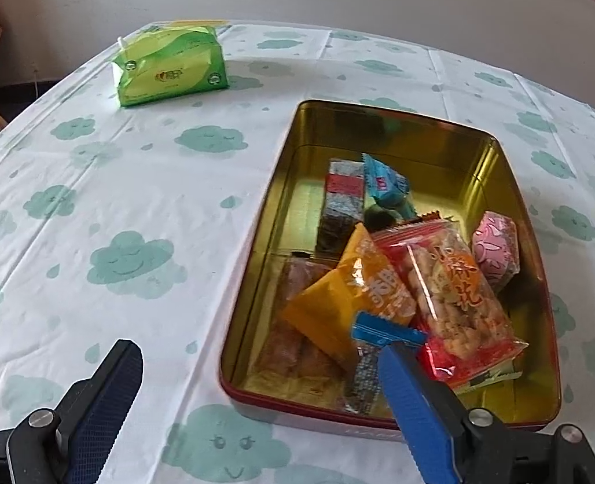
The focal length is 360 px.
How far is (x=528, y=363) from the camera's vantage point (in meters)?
0.172

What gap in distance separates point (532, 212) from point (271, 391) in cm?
28.0

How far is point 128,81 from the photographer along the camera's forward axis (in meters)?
0.346

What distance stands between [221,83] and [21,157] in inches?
10.12

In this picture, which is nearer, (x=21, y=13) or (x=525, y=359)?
(x=525, y=359)

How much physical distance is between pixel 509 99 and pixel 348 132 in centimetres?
31.9

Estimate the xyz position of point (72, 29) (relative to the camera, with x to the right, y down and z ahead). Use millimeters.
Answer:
(-1060, -1057, 1250)

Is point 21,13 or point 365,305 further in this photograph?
point 21,13

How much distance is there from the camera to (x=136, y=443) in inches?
6.28

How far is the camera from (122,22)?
120.8 centimetres

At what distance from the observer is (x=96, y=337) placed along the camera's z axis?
19.7cm

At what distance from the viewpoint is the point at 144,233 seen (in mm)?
252

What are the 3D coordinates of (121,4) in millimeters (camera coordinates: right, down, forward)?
(-721, -1034, 1142)

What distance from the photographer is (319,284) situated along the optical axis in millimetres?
182

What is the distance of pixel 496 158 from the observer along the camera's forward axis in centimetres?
26.1

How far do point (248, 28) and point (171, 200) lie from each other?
17.20 inches

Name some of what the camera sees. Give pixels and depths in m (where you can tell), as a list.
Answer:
- red cracker pack (454, 303): 0.168 m
- gold-lined tin box (297, 158)
- orange pack (338, 303): 0.180 m
- green tissue pack (170, 68): 0.350 m

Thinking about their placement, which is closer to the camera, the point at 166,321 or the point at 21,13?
the point at 166,321
